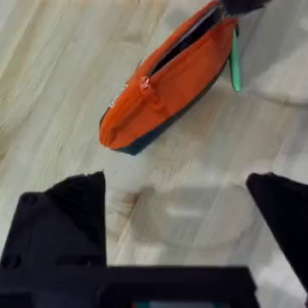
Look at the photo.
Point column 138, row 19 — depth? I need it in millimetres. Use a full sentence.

The camera sees point column 138, row 19 at a depth of 500 millimetres.

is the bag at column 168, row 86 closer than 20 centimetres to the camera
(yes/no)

No.

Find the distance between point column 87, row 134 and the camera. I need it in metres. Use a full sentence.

Point column 87, row 134 sits 0.475 metres from the camera.

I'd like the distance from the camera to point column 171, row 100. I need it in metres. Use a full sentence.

The camera is separated from point column 171, row 100 by 0.407 metres.

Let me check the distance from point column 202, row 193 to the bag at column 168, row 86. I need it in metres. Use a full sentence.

Taking depth into account, point column 202, row 193 and the bag at column 168, row 86 are 0.150 metres apart.

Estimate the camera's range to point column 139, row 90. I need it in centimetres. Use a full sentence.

The range from the camera to point column 139, row 90 is 37.3 centimetres.

